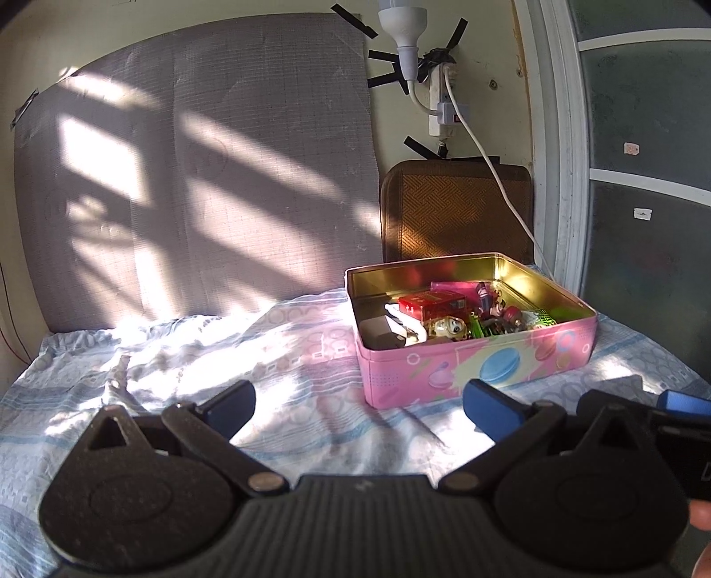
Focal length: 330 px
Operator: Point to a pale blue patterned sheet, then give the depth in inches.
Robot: x=178, y=356, 18.1 in
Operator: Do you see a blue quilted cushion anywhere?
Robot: nope
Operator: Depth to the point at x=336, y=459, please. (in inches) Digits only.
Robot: 10.6
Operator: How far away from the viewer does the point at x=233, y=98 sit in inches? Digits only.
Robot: 17.7
